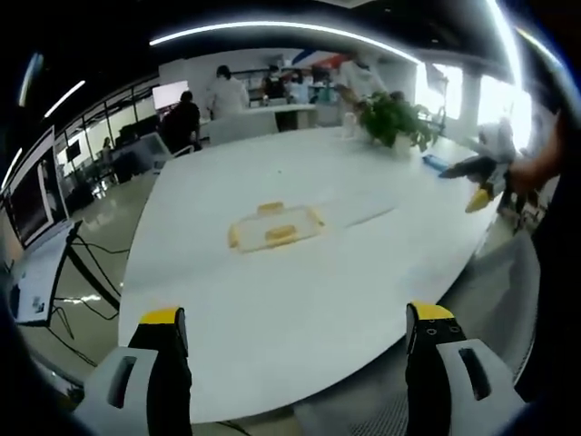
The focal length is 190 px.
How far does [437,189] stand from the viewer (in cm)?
54.5

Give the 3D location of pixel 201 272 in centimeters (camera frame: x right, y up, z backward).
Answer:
(-18.0, -10.3, -32.4)

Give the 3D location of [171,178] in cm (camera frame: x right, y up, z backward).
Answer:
(-54.9, 17.6, -70.3)

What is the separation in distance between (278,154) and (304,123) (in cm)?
301.5

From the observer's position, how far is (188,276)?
315 mm

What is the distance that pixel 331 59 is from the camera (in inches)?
162.41

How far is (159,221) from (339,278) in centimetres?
50.5

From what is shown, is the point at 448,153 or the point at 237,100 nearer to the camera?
the point at 448,153

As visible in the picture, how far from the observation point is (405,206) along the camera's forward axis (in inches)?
18.42

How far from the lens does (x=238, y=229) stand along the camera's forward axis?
420 millimetres

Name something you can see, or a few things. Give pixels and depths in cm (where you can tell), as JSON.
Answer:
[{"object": "potted plant", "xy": [396, 118], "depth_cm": 65.6}, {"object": "big white table", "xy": [300, 309], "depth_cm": 26.9}, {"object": "flat clear plastic food container", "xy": [272, 227]}]

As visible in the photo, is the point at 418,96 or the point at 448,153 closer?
the point at 448,153

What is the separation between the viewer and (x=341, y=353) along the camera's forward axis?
20.8 cm

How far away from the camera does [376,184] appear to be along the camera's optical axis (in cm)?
56.6

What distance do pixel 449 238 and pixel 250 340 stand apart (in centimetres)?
47.7

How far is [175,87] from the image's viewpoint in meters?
1.918

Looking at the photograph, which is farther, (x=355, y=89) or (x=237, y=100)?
(x=237, y=100)

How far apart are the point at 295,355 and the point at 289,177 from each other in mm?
513
